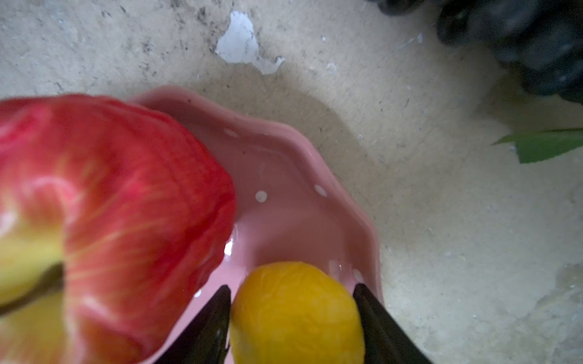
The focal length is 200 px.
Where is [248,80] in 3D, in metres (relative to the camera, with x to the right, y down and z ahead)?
(-0.020, -0.046, 0.100)

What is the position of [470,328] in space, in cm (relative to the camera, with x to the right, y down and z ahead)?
(12.4, 9.4, 14.1)

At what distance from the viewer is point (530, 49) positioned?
0.076 metres

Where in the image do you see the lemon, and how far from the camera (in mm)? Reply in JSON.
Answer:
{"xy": [297, 315], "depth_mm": 68}

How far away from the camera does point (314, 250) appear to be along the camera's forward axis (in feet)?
0.365

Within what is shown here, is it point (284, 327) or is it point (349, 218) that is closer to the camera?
point (284, 327)

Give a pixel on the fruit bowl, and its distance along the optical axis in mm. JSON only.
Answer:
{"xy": [315, 163], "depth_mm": 86}

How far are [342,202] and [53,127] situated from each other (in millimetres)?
87

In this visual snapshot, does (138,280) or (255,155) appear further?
(255,155)

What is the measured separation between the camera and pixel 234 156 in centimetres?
9.7

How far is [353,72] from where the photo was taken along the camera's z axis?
10.1 centimetres

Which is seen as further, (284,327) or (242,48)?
(242,48)

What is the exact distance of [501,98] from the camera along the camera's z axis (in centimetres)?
10.7

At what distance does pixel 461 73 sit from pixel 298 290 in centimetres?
12.5

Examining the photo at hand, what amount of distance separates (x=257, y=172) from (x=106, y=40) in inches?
3.50

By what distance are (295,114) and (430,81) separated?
70 millimetres

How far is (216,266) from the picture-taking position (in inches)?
2.83

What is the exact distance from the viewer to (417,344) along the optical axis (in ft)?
0.465

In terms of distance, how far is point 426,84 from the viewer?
10.4 centimetres
